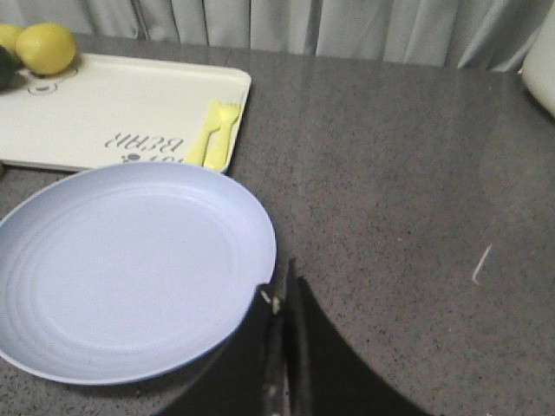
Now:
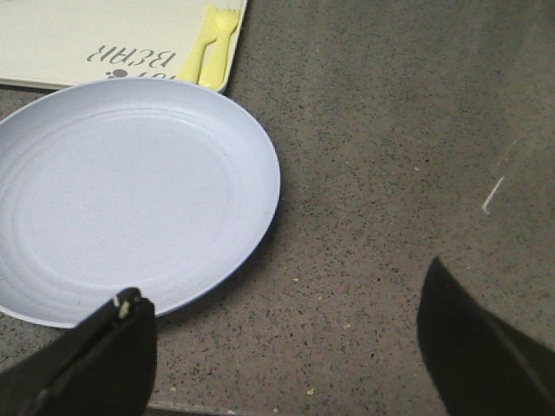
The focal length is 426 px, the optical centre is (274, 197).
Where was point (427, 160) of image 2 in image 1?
[408, 232]
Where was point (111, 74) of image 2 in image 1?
[125, 157]
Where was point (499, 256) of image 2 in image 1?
[479, 318]
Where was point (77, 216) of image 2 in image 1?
[90, 283]
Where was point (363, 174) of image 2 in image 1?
[351, 244]
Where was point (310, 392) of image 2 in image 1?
out of view
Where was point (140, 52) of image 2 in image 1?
[151, 139]
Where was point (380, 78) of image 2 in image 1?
[364, 160]
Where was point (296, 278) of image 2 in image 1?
hidden
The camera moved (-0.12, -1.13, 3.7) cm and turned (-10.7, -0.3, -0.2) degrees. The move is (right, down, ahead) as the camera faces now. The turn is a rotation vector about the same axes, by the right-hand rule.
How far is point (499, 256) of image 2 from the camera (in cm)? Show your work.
Match in image 1: (479, 318)
Lens distortion: small
Without the rotation = (479, 318) rotated by (10.7, 0.3, 0.2) degrees = (474, 236)
Shift in x = 474 - 499 = -25 px
Pixels from centre = 474 - 274 = 200 px
Depth = (focal length × move right - pixels from centre × move ahead) / shift = (426 × (-0.12) - 200 × 3.7) / (-25) = (-51.12 - 740) / (-25) = -791.12 / (-25) = 31.6 cm
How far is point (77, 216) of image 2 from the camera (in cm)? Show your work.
Match in image 1: (90, 283)
Lens distortion: small
Without the rotation = (90, 283) rotated by (10.7, 0.3, 0.2) degrees = (96, 202)
Shift in x = 96 - 77 = 19 px
Pixels from centre = 96 - 274 = -178 px
Depth = (focal length × move right - pixels from centre × move ahead) / shift = (426 × (-0.12) - (-178) × 3.7) / 19 = (-51.12 - (-658.6)) / 19 = 607.48 / 19 = 32.0 cm
